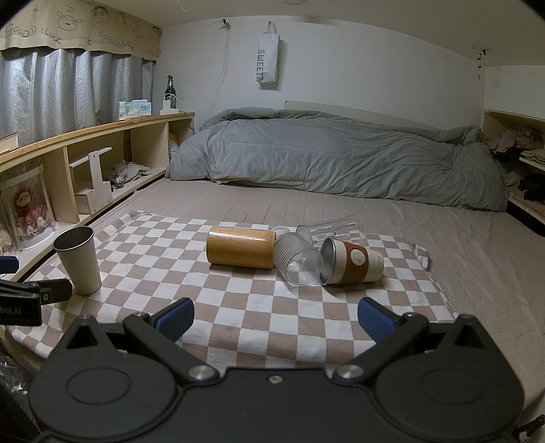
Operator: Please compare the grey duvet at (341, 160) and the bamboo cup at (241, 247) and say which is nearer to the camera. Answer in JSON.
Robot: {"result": "bamboo cup"}
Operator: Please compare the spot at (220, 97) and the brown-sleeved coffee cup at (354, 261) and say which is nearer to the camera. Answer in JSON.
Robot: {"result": "brown-sleeved coffee cup at (354, 261)"}
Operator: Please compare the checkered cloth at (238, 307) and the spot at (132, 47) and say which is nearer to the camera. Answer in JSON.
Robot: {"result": "checkered cloth at (238, 307)"}
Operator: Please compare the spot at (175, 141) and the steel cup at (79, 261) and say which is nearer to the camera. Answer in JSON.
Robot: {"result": "steel cup at (79, 261)"}
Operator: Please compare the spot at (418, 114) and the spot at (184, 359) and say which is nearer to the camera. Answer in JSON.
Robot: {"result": "spot at (184, 359)"}
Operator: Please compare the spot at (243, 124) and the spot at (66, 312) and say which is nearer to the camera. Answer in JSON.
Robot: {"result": "spot at (66, 312)"}
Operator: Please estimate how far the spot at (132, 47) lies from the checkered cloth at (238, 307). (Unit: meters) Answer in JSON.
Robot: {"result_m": 1.516}
